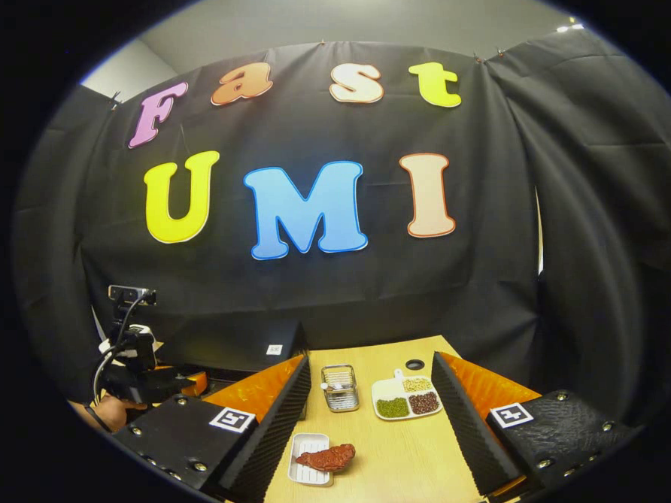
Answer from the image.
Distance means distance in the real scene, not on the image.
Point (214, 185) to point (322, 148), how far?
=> about 35 cm
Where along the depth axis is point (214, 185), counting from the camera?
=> about 65 cm
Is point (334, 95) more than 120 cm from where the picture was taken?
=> no
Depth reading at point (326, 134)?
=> about 64 cm
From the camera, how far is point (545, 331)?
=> about 54 cm
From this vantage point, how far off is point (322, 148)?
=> about 65 cm
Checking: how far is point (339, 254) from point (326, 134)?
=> about 41 cm
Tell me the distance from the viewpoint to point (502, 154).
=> about 60 cm
